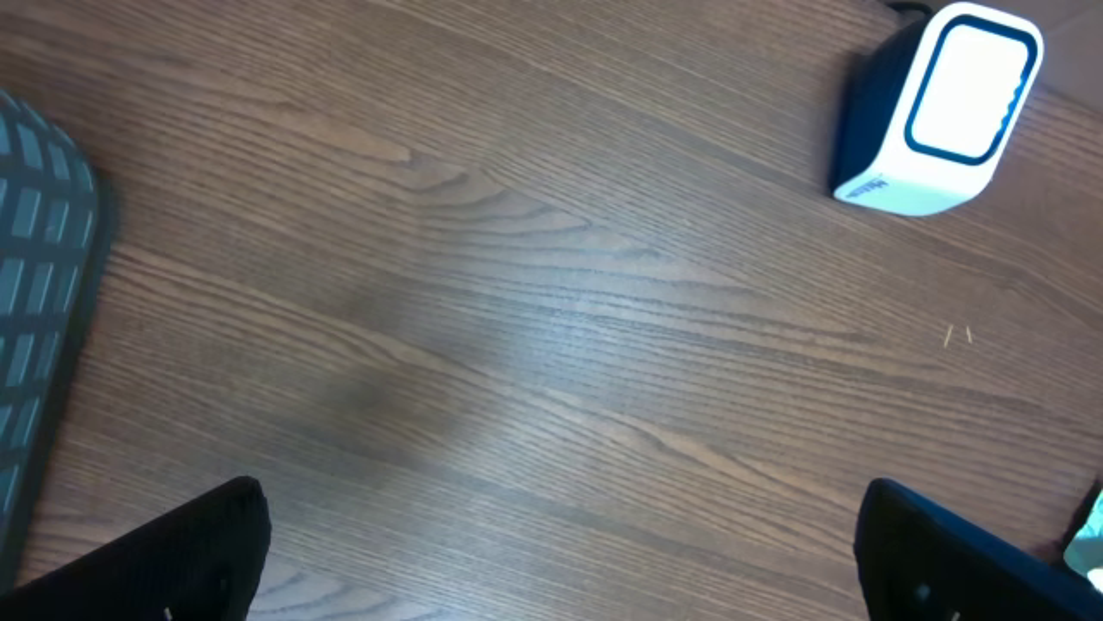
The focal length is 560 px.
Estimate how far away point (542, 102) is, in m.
0.393
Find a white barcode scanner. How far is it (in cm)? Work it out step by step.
Position in the image: (940, 87)
Endpoints: (856, 76), (1004, 141)
Size in the image = √((1004 - 856)² + (141 - 76)²) = 162 px
Real size ≈ 10.7 cm
Depth = focal length · real size / size in the image = 560 · 10.7 / 162 = 37.0 cm
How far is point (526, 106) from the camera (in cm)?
39.1
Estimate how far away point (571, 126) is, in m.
0.396
